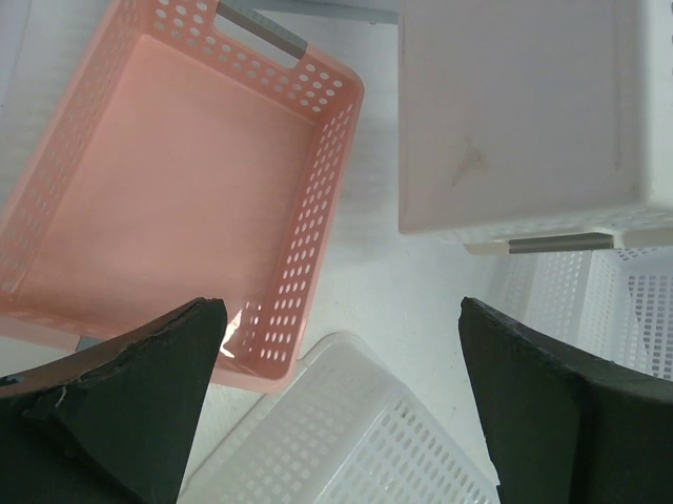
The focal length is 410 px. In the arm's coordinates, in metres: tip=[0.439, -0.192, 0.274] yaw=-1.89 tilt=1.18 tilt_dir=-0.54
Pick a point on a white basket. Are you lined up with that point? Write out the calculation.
White basket: pixel (347, 438)
Where the gripper would land if it went straight down: (204, 336)
Gap right in the picture ≈ 0.094 m
Gap up in the picture ≈ -0.076 m
Picture right, in the arm's axes = (cos(yaw), sin(yaw)) = (cos(-1.89), sin(-1.89)) = (-0.314, -0.949)
Picture up, in the arm's axes = (-sin(yaw), cos(yaw)) = (0.949, -0.314)
Move = gap right · picture right + gap up · picture up = 0.094 · (-0.314, -0.949) + (-0.076) · (0.949, -0.314) = (-0.102, -0.065) m
Target = tip + move = (0.439, -0.192) + (-0.102, -0.065) = (0.337, -0.257) m
Length of the move = √((-0.102)² + (-0.065)²) = 0.121 m
Lined up (within 0.02 m)? 0.121 ≥ 0.02, so no
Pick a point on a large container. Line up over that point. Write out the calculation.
Large container: pixel (183, 175)
Where the gripper would land if it went straight down: (204, 336)
Gap right in the picture ≈ -0.033 m
Gap up in the picture ≈ 0.143 m
Picture right, in the arm's axes = (cos(yaw), sin(yaw)) = (cos(-1.89), sin(-1.89)) = (-0.314, -0.949)
Picture up, in the arm's axes = (-sin(yaw), cos(yaw)) = (0.949, -0.314)
Move = gap right · picture right + gap up · picture up = -0.033 · (-0.314, -0.949) + 0.143 · (0.949, -0.314) = (0.146, -0.014) m
Target = tip + move = (0.439, -0.192) + (0.146, -0.014) = (0.585, -0.206) m
Length of the move = √(0.146² + (-0.014)²) = 0.147 m
Lined up already (within 0.02 m)? 0.147 ≥ 0.02, so no
